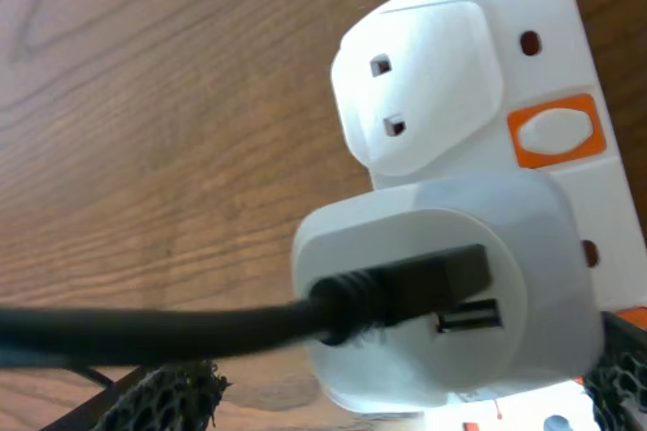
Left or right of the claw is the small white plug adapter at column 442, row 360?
right
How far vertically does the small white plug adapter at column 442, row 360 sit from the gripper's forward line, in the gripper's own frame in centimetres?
up by 0.9
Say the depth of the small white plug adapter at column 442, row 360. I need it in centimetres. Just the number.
8.4
